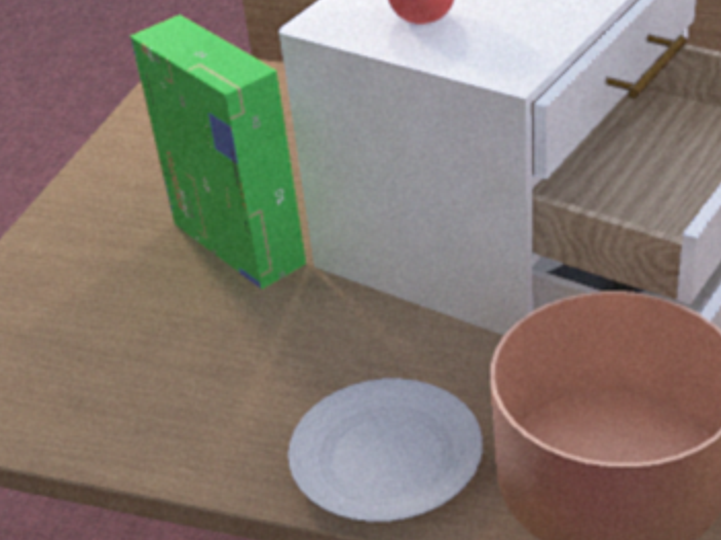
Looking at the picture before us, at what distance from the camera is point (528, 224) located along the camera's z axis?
1.12 meters

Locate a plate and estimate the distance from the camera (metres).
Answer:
(385,450), 1.106 metres

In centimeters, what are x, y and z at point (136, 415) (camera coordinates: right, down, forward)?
(-20.4, 13.3, 117.6)

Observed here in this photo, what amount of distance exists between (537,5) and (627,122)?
204 millimetres

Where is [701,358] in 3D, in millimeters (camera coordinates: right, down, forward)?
(286, 74, 1057)

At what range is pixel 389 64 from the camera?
110.3cm

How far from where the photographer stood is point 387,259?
4.104ft

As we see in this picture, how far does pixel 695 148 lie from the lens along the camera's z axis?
4.121 ft

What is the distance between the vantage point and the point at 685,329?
1058mm

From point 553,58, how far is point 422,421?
335mm

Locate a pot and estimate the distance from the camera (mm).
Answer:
(639, 409), 1115 mm

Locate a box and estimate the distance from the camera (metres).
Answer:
[222, 148], 1.218 metres

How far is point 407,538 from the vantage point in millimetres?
1032

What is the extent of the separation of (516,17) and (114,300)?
494mm

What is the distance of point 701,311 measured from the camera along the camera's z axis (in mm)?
1110

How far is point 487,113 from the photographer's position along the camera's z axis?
3.507 ft
